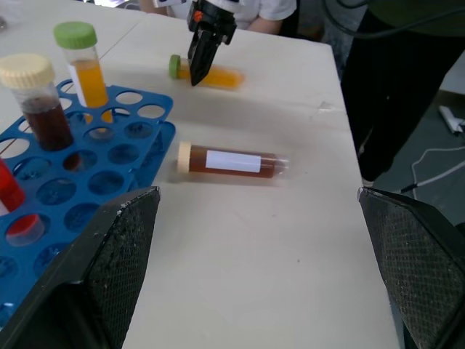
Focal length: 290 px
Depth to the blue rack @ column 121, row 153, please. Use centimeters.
26.8
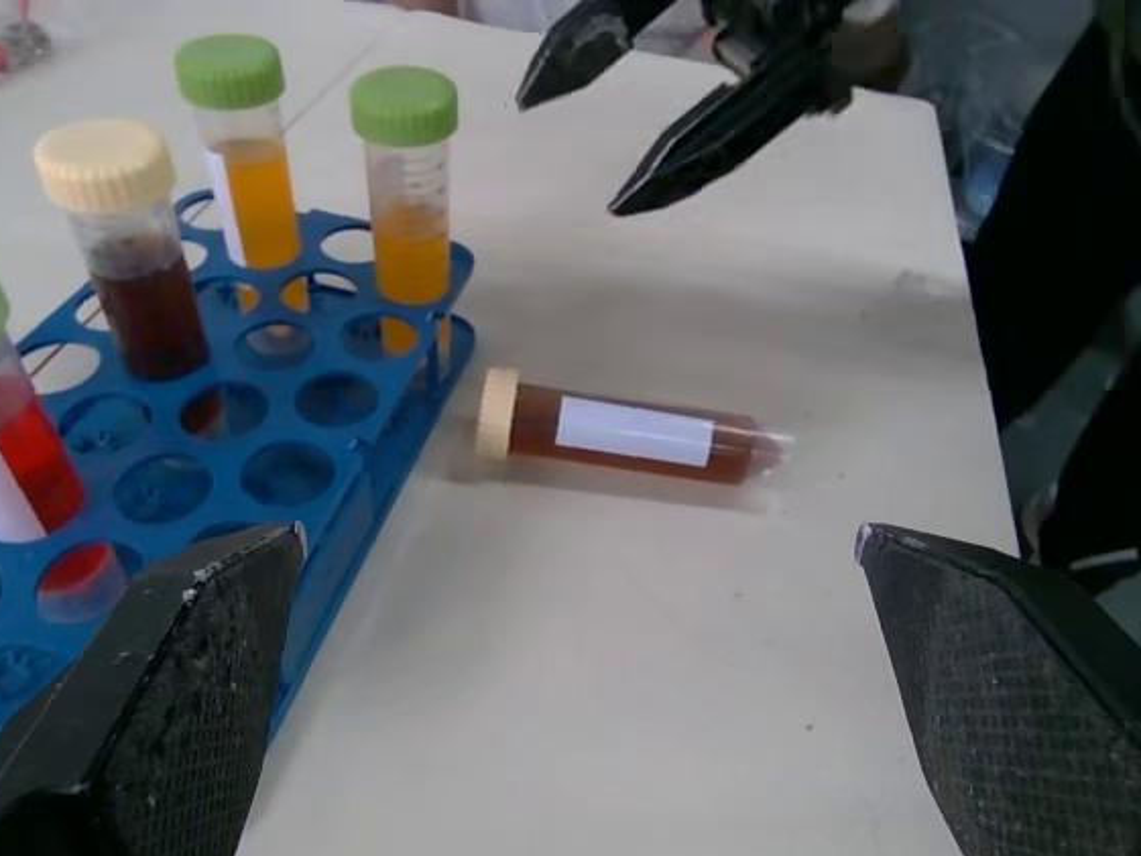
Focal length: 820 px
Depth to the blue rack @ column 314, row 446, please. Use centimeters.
25.2
